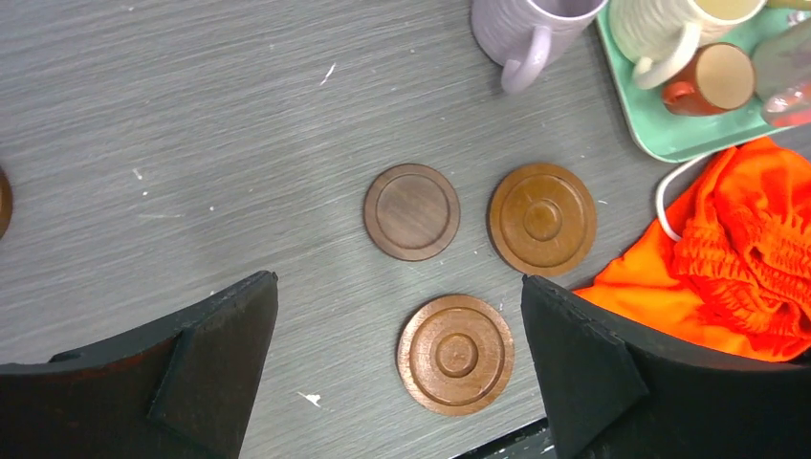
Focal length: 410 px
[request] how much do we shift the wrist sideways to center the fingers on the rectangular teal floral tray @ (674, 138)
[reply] 28.5 cm right
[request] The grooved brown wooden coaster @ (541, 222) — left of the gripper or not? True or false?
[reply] false
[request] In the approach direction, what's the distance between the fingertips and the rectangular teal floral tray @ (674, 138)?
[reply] 26.9 cm
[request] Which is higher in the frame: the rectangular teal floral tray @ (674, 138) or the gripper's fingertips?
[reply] the rectangular teal floral tray @ (674, 138)
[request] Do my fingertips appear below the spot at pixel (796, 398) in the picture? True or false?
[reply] false
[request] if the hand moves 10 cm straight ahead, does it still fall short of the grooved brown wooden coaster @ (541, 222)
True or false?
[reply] true
